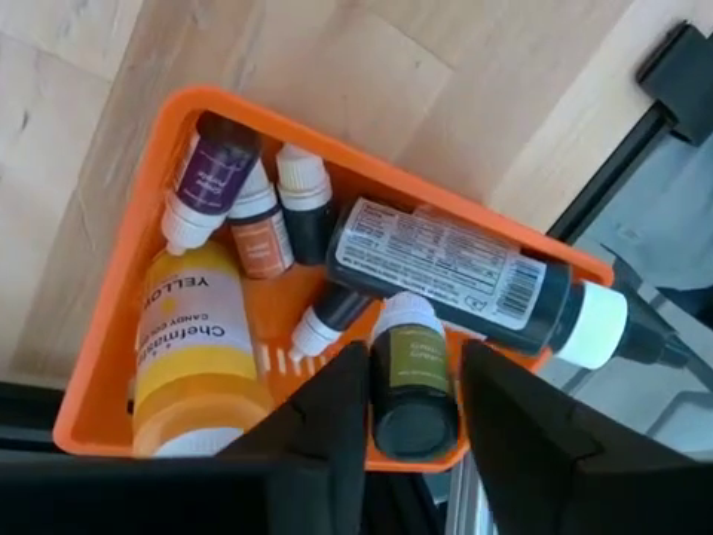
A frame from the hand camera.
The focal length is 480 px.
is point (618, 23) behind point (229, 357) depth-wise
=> yes
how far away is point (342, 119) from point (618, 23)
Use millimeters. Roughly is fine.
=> 107 millimeters
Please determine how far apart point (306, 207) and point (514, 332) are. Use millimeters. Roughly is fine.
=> 74 millimeters
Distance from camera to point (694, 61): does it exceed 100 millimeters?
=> yes
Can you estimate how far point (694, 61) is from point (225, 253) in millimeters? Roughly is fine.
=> 189 millimeters
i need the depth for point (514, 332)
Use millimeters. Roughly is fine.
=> 148 millimeters
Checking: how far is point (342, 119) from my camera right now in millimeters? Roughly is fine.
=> 165 millimeters
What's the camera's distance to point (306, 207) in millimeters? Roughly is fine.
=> 143 millimeters
